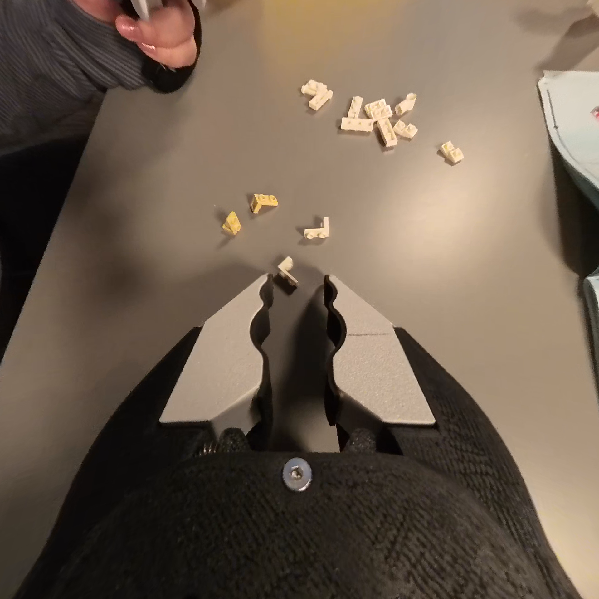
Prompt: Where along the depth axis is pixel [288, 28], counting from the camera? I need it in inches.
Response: 9.6

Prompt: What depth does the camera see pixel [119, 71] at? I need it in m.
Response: 0.216

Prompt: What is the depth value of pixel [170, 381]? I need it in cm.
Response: 7.4

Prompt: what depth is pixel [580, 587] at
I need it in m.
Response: 0.108

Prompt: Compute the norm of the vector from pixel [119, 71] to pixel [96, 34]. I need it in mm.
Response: 23

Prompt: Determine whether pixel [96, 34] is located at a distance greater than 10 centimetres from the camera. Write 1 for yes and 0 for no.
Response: 1

